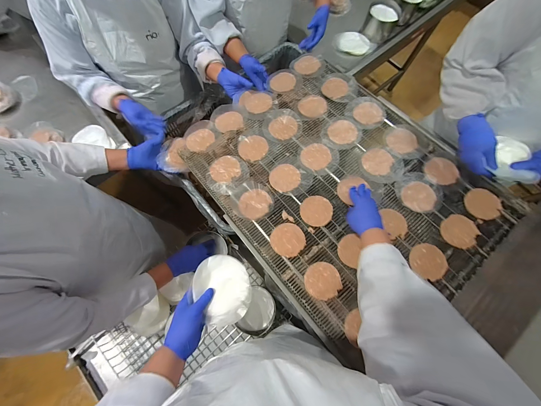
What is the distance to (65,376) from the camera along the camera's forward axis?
1421 mm

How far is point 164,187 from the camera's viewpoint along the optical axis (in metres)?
1.558

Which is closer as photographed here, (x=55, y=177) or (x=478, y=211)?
(x=55, y=177)

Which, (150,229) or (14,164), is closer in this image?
(14,164)

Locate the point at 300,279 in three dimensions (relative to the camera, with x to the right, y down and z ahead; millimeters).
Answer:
(75, 191, 588)

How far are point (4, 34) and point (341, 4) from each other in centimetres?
157.1

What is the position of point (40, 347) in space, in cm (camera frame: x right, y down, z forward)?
(-44.1, 27.7, 45.5)

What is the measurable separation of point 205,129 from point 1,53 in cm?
115.4

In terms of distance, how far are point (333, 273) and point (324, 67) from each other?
0.692 metres

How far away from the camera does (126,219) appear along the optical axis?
2.434 feet

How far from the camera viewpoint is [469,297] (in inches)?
19.11

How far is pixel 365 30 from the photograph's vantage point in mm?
1142

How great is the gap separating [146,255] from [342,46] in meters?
1.245

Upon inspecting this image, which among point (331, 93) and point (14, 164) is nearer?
point (14, 164)

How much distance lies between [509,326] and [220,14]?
3.627 feet

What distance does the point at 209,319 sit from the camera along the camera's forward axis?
1.607 ft

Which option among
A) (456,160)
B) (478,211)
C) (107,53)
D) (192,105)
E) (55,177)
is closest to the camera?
(55,177)

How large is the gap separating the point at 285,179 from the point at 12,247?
1.881ft

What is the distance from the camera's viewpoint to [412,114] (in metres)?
2.240

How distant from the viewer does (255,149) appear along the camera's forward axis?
713mm

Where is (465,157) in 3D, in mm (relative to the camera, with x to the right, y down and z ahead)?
(521, -122, 636)

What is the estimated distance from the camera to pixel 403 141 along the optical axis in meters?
0.704

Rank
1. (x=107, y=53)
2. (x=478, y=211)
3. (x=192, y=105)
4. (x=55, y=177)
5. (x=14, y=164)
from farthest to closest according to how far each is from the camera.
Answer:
(x=192, y=105) > (x=107, y=53) > (x=478, y=211) > (x=55, y=177) > (x=14, y=164)
